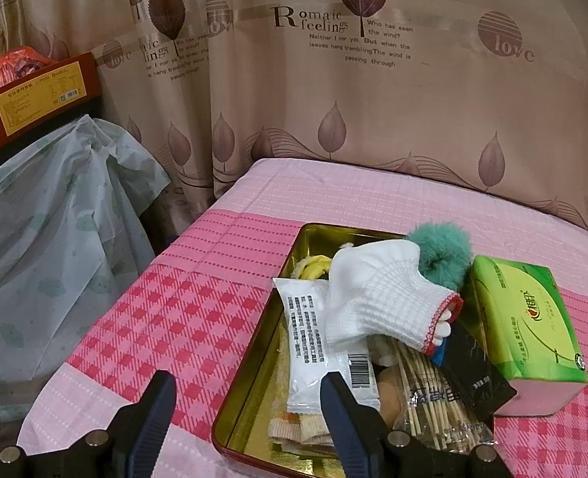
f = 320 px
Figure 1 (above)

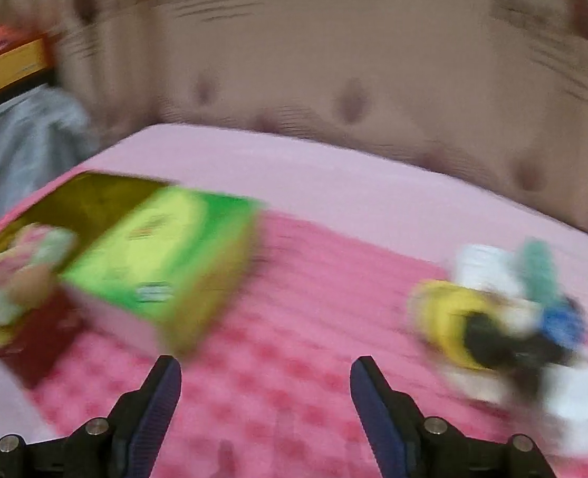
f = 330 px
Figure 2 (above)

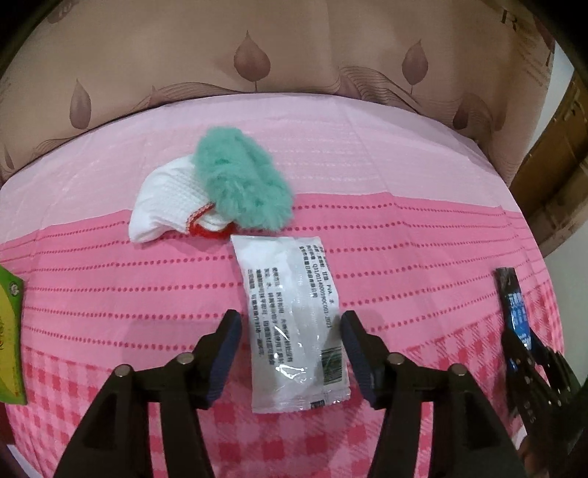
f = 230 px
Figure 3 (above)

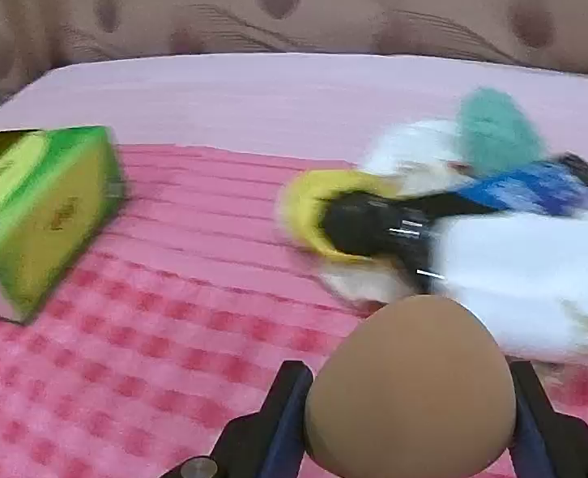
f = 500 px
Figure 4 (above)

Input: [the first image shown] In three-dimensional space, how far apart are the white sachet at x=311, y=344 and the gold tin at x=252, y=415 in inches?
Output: Approximately 2.7 inches
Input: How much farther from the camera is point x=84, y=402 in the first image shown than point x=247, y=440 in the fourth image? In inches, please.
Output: 4.7 inches
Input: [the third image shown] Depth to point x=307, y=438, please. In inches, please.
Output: Approximately 3.8 inches
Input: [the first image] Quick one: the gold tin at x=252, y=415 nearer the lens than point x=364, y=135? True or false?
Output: True
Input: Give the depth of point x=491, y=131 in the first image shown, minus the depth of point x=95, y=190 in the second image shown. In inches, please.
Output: 2.8 inches
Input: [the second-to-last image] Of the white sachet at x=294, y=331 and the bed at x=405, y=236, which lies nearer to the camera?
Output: The white sachet
